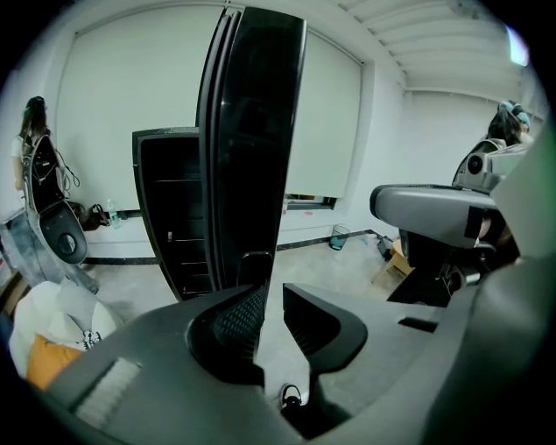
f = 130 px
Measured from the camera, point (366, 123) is 1.21 metres away.
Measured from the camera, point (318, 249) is 1.64 metres away.
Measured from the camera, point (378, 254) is 1.66 metres away.
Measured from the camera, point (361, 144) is 1.35 metres away.
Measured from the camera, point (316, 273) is 1.27 metres away.
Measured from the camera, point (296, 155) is 1.24 metres away.
